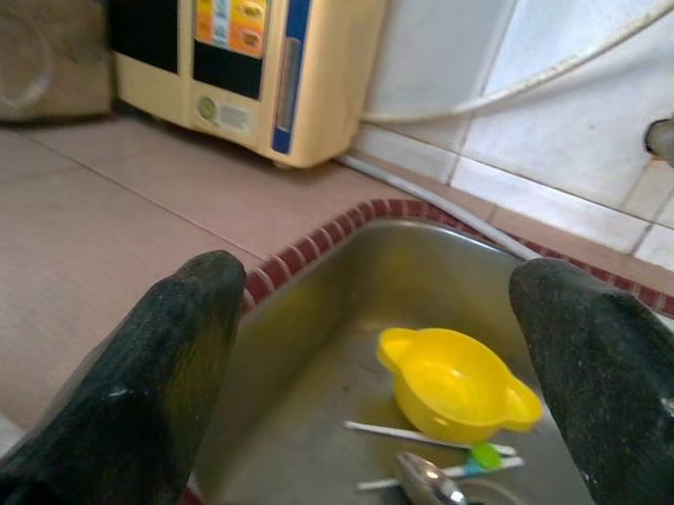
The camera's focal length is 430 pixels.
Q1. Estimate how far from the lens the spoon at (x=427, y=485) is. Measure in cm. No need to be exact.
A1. The spoon at (x=427, y=485) sits about 31 centimeters away.

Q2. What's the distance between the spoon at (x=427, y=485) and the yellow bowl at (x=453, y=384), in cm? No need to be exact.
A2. Best guess: 9 centimeters.

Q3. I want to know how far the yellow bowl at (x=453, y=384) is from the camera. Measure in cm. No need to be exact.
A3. That's 37 centimeters.

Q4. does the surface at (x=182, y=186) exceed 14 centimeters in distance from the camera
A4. yes

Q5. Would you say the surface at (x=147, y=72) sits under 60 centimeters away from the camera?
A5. yes

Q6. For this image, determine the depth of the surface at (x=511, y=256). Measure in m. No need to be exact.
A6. Estimated at 0.37 meters.

